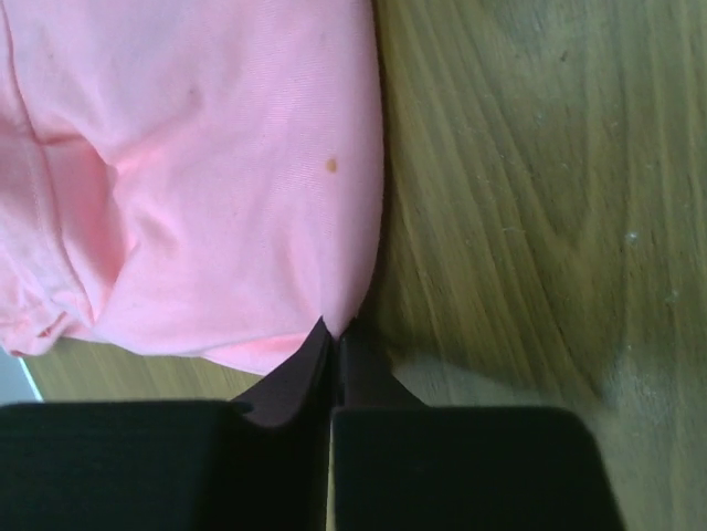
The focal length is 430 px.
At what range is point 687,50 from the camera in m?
0.080

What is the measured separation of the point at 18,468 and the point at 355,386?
0.060 meters

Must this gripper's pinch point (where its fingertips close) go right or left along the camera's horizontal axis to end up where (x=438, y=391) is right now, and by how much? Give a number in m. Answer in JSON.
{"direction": "right", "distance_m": 0.033}

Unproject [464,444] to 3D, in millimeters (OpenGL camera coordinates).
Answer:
(8, -13, -32)

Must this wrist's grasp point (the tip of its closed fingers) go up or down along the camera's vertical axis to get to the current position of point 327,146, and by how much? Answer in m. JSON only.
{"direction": "up", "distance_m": 0.053}

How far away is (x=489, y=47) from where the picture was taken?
0.098 m

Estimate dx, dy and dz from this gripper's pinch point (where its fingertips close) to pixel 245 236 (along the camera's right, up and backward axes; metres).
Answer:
(-0.035, 0.029, -0.010)

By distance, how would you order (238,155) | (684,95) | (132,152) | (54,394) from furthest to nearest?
(54,394) → (132,152) → (238,155) → (684,95)

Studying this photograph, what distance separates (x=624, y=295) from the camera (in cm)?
10.0

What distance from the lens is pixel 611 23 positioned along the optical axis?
8.5cm

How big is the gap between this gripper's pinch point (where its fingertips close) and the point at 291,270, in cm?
2.4

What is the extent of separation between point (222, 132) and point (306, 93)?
1.62 inches

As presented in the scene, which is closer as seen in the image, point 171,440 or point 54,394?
point 171,440

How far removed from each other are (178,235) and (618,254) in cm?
15.6

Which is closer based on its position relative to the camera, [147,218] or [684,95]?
[684,95]

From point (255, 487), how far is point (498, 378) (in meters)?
0.099

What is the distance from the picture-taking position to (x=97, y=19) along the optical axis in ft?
0.536

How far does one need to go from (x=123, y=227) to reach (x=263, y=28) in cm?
12.1

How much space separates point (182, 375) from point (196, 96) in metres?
0.155

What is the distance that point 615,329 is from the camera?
0.341 ft

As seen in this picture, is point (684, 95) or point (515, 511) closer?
point (515, 511)

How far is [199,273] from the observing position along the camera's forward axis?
17.7cm

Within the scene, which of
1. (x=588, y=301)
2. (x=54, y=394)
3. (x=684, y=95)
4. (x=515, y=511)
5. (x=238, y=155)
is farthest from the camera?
(x=54, y=394)

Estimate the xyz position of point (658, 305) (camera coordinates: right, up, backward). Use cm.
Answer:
(6.9, -0.8, -9.7)

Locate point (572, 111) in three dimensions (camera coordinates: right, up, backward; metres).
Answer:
(0.047, 0.035, -0.094)

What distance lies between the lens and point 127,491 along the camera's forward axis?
0.030 m

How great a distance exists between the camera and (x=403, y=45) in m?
0.109
